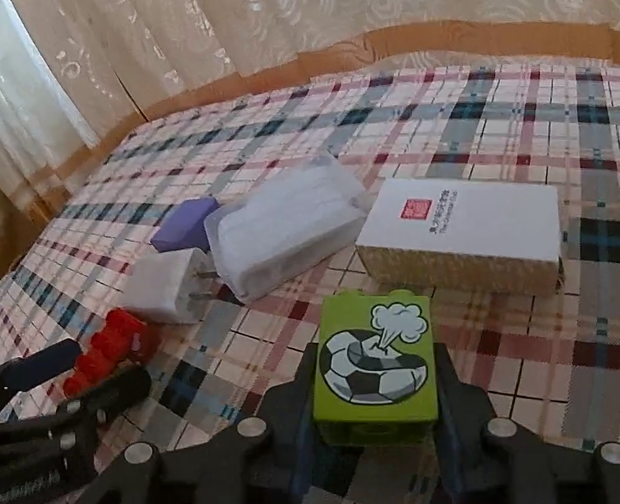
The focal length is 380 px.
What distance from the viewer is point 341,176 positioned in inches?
7.82

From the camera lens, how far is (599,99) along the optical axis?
0.184 meters

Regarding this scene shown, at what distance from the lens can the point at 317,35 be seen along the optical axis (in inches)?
12.43

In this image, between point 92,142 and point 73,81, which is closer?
point 73,81

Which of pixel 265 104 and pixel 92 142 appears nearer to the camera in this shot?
pixel 265 104

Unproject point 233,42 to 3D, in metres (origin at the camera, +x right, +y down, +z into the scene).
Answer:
(-0.089, -0.221, 0.359)

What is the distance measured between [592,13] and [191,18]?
39.0cm

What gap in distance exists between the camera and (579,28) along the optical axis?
199 millimetres

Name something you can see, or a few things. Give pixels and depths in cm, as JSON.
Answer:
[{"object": "green brick", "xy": [374, 362], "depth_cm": 9.9}, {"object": "red seal", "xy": [416, 210], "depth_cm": 14.6}, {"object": "red brick", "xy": [109, 344], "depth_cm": 17.8}]

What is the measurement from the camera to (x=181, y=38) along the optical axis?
0.386 meters

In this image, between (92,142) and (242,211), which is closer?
(242,211)

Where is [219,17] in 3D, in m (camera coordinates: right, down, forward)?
(-0.103, -0.241, 0.336)

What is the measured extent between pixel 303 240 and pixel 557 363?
0.387 ft

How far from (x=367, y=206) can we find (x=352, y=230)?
0.043 feet

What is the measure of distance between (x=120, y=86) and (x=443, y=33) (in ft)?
1.528

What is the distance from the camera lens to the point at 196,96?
1.490 ft

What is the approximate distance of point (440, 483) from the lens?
0.098 m

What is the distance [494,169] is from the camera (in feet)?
0.591
